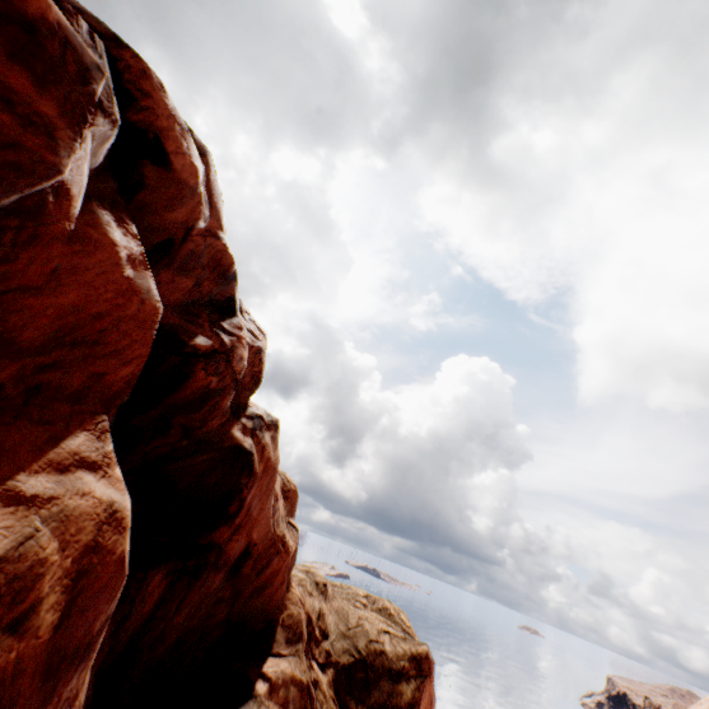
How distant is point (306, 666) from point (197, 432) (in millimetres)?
8673

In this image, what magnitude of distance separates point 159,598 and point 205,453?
2.82m

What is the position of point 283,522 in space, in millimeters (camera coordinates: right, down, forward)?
(-2501, 5949, 14743)

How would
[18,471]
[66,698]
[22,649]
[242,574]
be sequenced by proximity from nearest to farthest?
1. [22,649]
2. [18,471]
3. [66,698]
4. [242,574]

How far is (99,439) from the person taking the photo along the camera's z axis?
5.42 m

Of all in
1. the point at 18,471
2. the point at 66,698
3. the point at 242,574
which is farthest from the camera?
the point at 242,574

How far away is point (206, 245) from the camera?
8.65m

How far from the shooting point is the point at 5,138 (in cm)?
267

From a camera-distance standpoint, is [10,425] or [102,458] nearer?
[10,425]

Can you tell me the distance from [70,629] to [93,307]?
3.40 m

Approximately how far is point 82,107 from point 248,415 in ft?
30.3

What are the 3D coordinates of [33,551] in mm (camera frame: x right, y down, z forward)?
(-2875, 1768, 3843)

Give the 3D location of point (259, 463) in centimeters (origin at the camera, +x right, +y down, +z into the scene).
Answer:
(-247, 284, 1082)

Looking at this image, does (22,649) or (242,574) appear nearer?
(22,649)

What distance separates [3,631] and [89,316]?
3.10 metres

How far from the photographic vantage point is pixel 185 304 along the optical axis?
29.6 ft

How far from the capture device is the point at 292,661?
38.4 feet

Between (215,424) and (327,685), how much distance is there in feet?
34.3

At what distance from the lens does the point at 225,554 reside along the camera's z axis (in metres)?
10.4

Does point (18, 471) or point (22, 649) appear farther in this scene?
point (18, 471)

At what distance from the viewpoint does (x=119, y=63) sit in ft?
18.4

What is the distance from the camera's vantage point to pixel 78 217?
14.9 ft

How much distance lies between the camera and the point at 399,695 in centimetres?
1433
